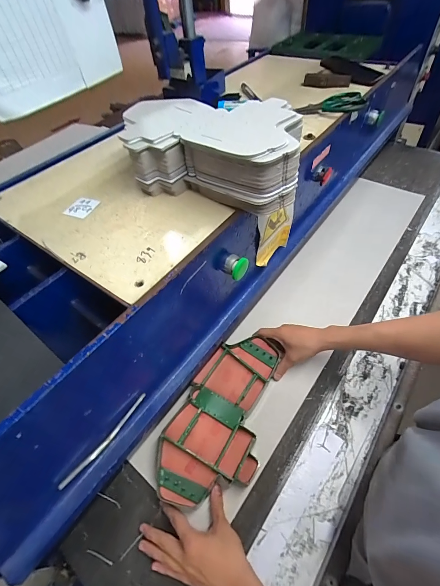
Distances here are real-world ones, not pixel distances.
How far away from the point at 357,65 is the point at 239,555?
1.069 metres

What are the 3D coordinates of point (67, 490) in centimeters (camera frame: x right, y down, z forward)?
(-20.2, 26.1, 38.2)

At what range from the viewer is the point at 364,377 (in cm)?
61.4

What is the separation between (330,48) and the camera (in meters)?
0.887

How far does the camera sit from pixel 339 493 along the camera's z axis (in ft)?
1.622

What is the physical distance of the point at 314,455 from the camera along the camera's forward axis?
0.527 metres

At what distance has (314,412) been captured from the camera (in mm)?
551

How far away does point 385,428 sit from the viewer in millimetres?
521

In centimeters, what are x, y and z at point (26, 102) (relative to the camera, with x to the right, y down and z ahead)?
(-33.3, -32.9, 49.8)

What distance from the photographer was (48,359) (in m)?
0.366

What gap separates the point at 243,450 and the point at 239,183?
43.0 cm

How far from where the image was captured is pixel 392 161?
105.0 centimetres

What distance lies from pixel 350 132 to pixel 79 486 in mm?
1051

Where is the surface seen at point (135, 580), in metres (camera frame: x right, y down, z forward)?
(-0.127, 0.432, 0.434)

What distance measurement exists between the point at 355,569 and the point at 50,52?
939 millimetres

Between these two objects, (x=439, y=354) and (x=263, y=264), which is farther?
(x=263, y=264)

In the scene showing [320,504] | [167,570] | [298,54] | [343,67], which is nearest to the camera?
[167,570]

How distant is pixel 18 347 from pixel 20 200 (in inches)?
11.67

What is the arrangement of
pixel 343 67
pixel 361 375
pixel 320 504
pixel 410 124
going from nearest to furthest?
pixel 320 504, pixel 361 375, pixel 343 67, pixel 410 124

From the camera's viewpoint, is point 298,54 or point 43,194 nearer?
point 43,194

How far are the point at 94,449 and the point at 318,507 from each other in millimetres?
376

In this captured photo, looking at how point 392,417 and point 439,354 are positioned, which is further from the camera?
point 392,417

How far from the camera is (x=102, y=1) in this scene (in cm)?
51.4
